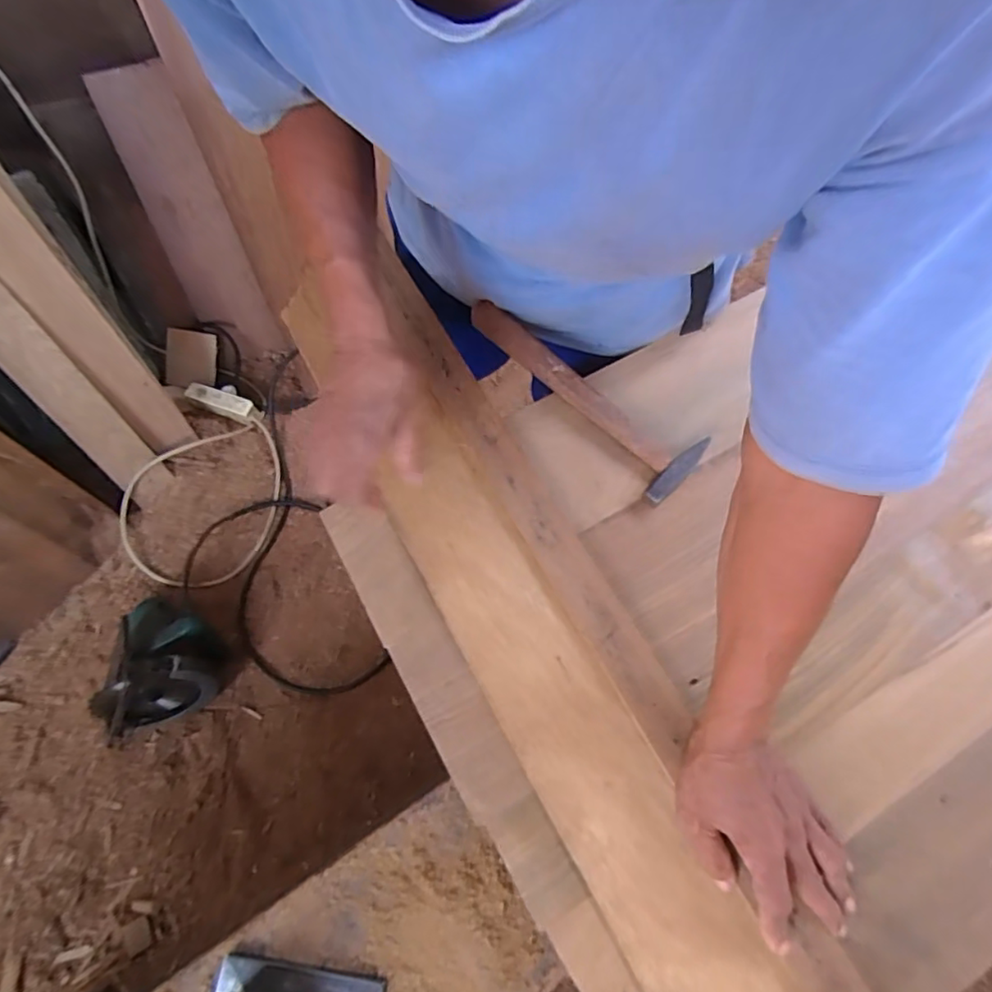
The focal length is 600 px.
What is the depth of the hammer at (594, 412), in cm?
61.1
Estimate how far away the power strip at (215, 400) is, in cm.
134.6
